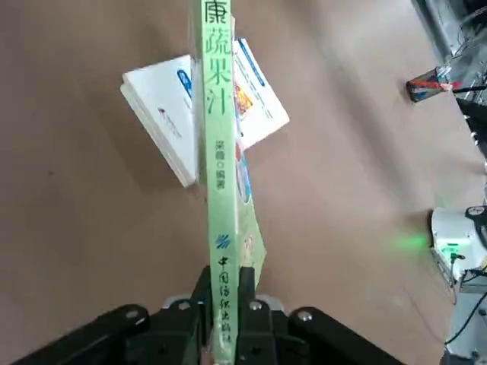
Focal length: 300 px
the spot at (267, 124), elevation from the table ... 0.044 m
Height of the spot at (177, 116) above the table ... 0.041 m
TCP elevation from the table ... 0.277 m
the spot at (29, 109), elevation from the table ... 0.000 m
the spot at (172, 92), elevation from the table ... 0.040 m
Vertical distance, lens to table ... 0.416 m
